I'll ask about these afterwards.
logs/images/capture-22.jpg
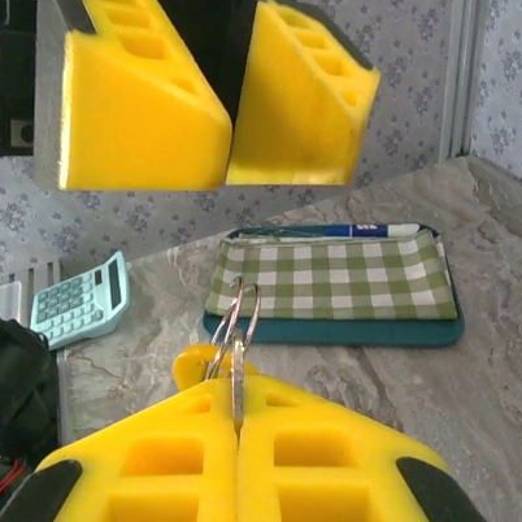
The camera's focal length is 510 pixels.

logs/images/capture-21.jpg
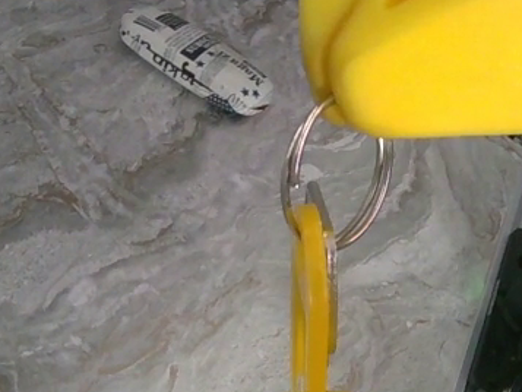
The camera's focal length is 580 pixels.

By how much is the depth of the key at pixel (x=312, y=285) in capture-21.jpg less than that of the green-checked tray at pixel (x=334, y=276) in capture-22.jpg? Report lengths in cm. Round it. 59
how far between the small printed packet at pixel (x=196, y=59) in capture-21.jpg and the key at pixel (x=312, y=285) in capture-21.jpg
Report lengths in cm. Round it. 49
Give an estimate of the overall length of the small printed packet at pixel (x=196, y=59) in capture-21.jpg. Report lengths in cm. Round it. 16
